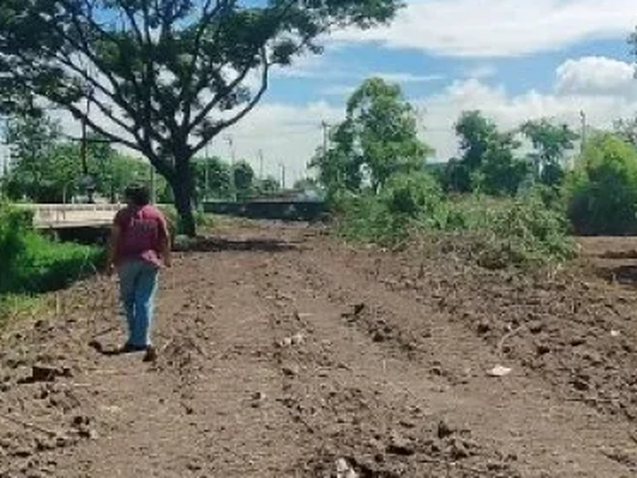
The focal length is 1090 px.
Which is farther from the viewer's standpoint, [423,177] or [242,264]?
[423,177]

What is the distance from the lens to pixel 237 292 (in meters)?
16.9

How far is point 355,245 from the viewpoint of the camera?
3107 centimetres

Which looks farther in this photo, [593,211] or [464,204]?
[593,211]

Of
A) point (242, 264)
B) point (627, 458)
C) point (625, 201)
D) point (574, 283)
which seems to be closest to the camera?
point (627, 458)

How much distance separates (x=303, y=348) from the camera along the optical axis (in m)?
10.4

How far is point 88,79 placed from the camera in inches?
1197

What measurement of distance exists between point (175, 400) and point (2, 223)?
21.6 metres

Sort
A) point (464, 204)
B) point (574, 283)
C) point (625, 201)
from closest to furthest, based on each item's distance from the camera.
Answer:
point (574, 283), point (464, 204), point (625, 201)

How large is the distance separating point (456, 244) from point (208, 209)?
4080 cm

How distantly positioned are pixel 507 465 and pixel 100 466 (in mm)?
2314

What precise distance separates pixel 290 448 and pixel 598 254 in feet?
71.5

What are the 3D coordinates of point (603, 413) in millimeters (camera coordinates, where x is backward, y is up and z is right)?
(-7305, -1156, 1890)

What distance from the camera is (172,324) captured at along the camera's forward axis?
1286 centimetres

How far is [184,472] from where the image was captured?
241 inches

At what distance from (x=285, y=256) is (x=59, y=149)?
3363 cm

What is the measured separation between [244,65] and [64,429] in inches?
1007

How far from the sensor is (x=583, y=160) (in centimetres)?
4967

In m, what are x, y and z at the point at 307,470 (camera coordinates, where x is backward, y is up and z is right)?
(-5.93, -1.24, -0.06)

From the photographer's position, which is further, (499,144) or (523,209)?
(499,144)

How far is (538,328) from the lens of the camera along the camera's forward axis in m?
11.1

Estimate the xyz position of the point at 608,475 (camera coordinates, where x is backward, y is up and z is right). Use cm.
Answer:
(-582, -125, 153)

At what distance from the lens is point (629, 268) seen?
22117 millimetres
